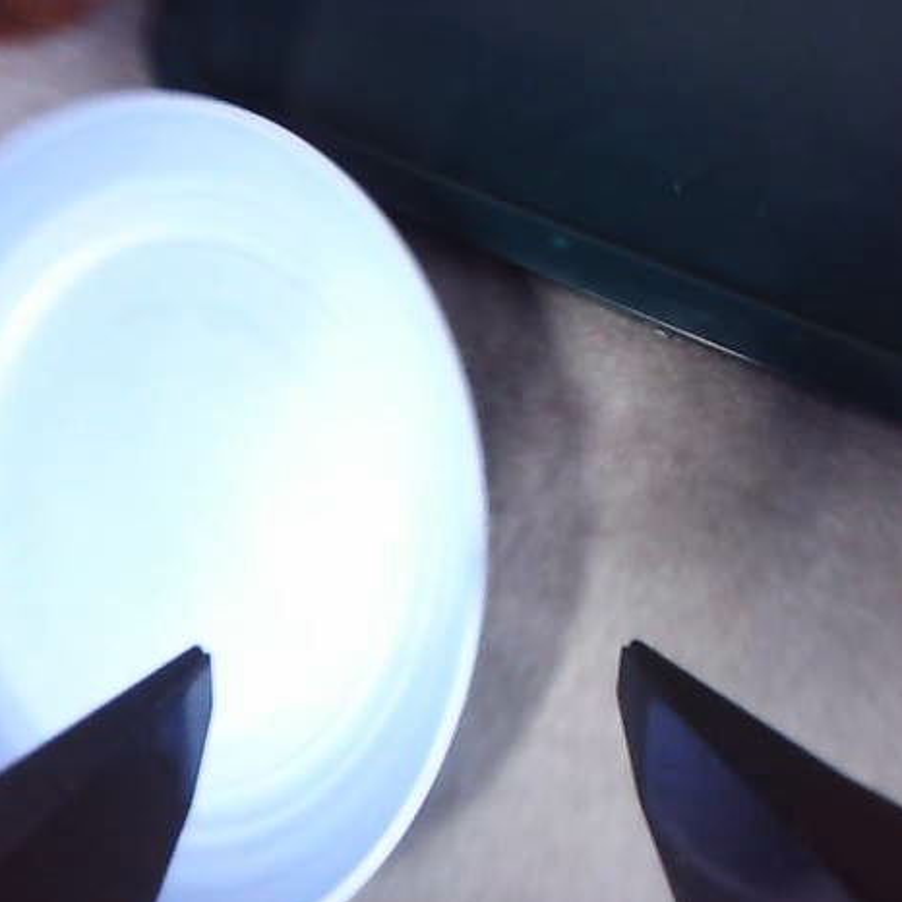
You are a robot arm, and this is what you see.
With the gripper as reference, the plate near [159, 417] sits to the left.
The range from the camera to the plate is 0.223m.
